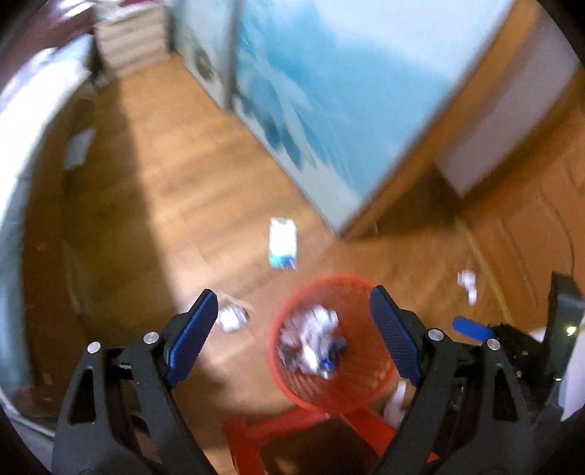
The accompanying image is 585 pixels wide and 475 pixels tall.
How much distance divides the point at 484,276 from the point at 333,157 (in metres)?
1.01

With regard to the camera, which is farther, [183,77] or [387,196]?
[183,77]

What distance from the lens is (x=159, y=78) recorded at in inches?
39.02

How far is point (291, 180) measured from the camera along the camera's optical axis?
0.81 m

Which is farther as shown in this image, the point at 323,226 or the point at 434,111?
the point at 323,226

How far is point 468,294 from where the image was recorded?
0.76 m

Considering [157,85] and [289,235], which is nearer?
[289,235]

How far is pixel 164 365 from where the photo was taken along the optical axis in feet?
0.21

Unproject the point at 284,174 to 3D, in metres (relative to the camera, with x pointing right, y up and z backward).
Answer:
(-0.029, 0.226, -0.820)

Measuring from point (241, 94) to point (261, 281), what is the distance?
73.6 centimetres

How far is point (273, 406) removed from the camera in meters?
0.49

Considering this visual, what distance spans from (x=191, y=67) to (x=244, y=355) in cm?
148.4

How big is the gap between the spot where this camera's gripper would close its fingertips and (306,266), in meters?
0.56

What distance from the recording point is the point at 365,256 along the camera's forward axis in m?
0.74

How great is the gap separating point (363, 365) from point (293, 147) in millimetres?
673

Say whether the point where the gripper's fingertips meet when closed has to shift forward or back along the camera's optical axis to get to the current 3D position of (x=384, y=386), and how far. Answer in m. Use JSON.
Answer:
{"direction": "forward", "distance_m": 0.205}

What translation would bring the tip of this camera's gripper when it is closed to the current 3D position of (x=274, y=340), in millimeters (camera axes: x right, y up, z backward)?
(-29, -144, -222)

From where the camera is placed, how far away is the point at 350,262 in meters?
0.72

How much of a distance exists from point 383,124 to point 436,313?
71.4cm

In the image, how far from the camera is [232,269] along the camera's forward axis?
0.64 metres

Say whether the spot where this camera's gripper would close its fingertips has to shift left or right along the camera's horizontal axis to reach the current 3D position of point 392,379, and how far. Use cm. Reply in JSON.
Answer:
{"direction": "right", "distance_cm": 19.4}

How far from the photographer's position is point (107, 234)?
583 millimetres

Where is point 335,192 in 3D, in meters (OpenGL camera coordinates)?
(0.126, 0.125, -0.646)

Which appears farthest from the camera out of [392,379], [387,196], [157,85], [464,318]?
[157,85]

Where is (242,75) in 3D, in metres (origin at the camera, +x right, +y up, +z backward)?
(-0.193, 0.616, -0.696)

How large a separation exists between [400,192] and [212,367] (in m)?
0.65

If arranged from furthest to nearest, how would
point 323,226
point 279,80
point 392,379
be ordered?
point 323,226 → point 279,80 → point 392,379
